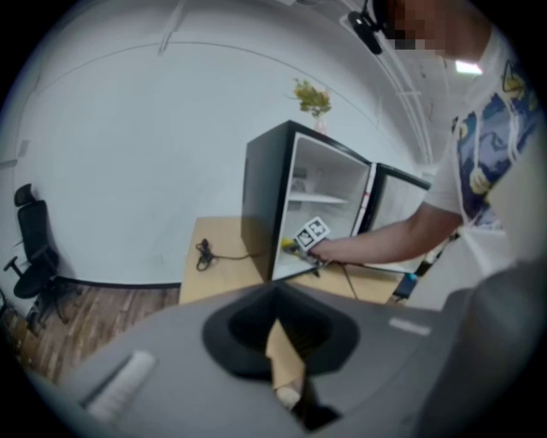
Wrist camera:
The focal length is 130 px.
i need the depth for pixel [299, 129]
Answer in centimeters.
25.1 centimeters
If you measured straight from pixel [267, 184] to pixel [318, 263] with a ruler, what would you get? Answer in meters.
0.320 meters
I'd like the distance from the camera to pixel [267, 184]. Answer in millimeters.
337 millimeters
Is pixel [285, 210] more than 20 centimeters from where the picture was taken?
Yes
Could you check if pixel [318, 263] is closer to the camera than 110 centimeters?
Yes
